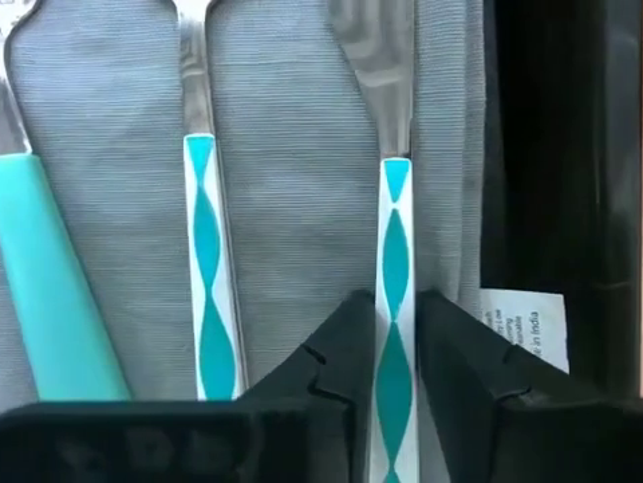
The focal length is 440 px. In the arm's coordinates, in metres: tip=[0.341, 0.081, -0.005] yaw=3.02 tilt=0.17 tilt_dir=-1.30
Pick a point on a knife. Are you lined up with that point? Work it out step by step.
Knife: pixel (393, 270)
Going straight down, the gripper lands at: (404, 316)
Gap right in the picture ≈ -0.004 m
Gap up in the picture ≈ 0.013 m
Picture right, in the arm's axes = (cos(yaw), sin(yaw)) = (cos(3.02), sin(3.02)) = (-0.993, 0.121)
Picture up, in the arm's axes = (-sin(yaw), cos(yaw)) = (-0.121, -0.993)
Move = gap right * picture right + gap up * picture up = -0.004 * (-0.993, 0.121) + 0.013 * (-0.121, -0.993) = (0.002, -0.013) m
New position = tip + move = (0.341, 0.081) + (0.002, -0.013) = (0.343, 0.068) m
Length of the move = sqrt(0.002^2 + (-0.013)^2) = 0.013 m
Lined up (within 0.02 m)? 0.013 < 0.02, so yes
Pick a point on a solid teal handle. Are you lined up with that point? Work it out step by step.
Solid teal handle: pixel (38, 255)
Going straight down, the gripper lands at: (404, 316)
Gap right in the picture ≈ -0.091 m
Gap up in the picture ≈ 0.015 m
Picture right, in the arm's axes = (cos(yaw), sin(yaw)) = (cos(3.02), sin(3.02)) = (-0.993, 0.121)
Picture up, in the arm's axes = (-sin(yaw), cos(yaw)) = (-0.121, -0.993)
Move = gap right * picture right + gap up * picture up = -0.091 * (-0.993, 0.121) + 0.015 * (-0.121, -0.993) = (0.089, -0.026) m
New position = tip + move = (0.341, 0.081) + (0.089, -0.026) = (0.430, 0.055) m
Length of the move = sqrt(0.089^2 + (-0.026)^2) = 0.093 m
Lined up (within 0.02 m)? 0.093 >= 0.02, so no
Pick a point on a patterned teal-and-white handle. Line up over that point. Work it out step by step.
Patterned teal-and-white handle: pixel (208, 255)
Going straight down, the gripper lands at: (404, 316)
Gap right in the picture ≈ -0.049 m
Gap up in the picture ≈ 0.015 m
Picture right, in the arm's axes = (cos(yaw), sin(yaw)) = (cos(3.02), sin(3.02)) = (-0.993, 0.121)
Picture up, in the arm's axes = (-sin(yaw), cos(yaw)) = (-0.121, -0.993)
Move = gap right * picture right + gap up * picture up = -0.049 * (-0.993, 0.121) + 0.015 * (-0.121, -0.993) = (0.047, -0.021) m
New position = tip + move = (0.341, 0.081) + (0.047, -0.021) = (0.388, 0.060) m
Length of the move = sqrt(0.047^2 + (-0.021)^2) = 0.051 m
Lined up before the move (within 0.02 m)? 0.051 >= 0.02, so no
